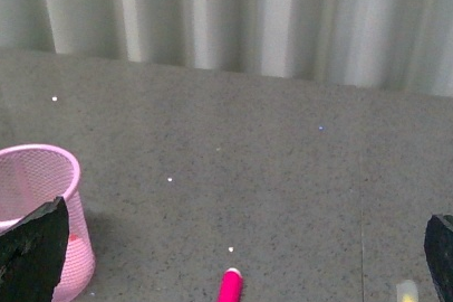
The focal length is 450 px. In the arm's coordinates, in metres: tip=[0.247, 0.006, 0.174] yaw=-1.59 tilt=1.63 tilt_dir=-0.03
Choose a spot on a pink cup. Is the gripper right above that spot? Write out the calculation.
Pink cup: at (7, 183)
Where the gripper would land: below the picture
Error right in the picture ≈ -0.172 m
Error up in the picture ≈ 0.210 m
Picture right, in the arm's axes = (cos(yaw), sin(yaw)) = (cos(-1.59), sin(-1.59)) = (-0.019, -1.000)
Picture up, in the arm's axes = (-sin(yaw), cos(yaw)) = (1.000, -0.019)
Move = error right × picture right + error up × picture up = -0.172 × (-0.019, -1.000) + 0.210 × (1.000, -0.019) = (0.213, 0.168) m
Goal = tip + move = (0.247, 0.006) + (0.213, 0.168) = (0.460, 0.174) m
Distance to move = √(0.213² + 0.168²) = 0.271 m
Lined up (within 0.02 m)? 0.271 ≥ 0.02, so no
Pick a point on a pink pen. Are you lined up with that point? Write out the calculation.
Pink pen: at (225, 299)
Where the gripper would land: below the picture
Error right in the picture ≈ -0.003 m
Error up in the picture ≈ 0.157 m
Picture right, in the arm's axes = (cos(yaw), sin(yaw)) = (cos(-1.59), sin(-1.59)) = (-0.019, -1.000)
Picture up, in the arm's axes = (-sin(yaw), cos(yaw)) = (1.000, -0.019)
Move = error right × picture right + error up × picture up = -0.003 × (-0.019, -1.000) + 0.157 × (1.000, -0.019) = (0.157, 0.000) m
Goal = tip + move = (0.247, 0.006) + (0.157, 0.000) = (0.404, 0.006) m
Distance to move = √(0.157² + 0.000²) = 0.157 m
Lined up (within 0.02 m)? 0.157 ≥ 0.02, so no
